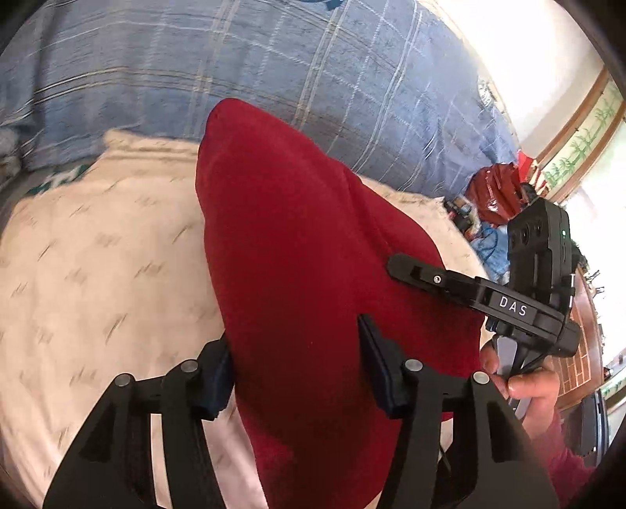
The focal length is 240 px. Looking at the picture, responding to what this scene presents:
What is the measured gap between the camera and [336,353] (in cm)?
9.6

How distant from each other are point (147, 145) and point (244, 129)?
198 mm

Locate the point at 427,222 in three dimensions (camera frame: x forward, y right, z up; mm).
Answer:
(489, 286, 75)

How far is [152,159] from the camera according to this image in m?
0.243

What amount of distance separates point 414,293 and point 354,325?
81 mm

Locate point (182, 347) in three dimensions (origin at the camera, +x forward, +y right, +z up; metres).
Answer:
(0.154, -0.089, -0.068)

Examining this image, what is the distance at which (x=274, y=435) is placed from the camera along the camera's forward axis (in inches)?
3.19

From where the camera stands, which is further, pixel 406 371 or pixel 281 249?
pixel 281 249

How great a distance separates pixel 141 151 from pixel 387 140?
41.1 cm

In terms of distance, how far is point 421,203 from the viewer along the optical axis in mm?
550

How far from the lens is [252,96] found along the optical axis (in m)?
0.260

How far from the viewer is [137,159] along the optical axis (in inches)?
9.16

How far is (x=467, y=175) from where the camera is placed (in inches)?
23.28

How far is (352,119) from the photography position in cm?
34.5

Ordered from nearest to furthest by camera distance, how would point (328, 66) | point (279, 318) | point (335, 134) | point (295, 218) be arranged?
1. point (279, 318)
2. point (295, 218)
3. point (328, 66)
4. point (335, 134)

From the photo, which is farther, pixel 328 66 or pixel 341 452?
pixel 328 66

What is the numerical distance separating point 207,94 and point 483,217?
788 millimetres

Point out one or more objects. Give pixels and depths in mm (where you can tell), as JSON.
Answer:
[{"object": "cream sprig-printed sheet", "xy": [90, 274]}, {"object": "red garment", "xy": [297, 250], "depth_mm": 110}]
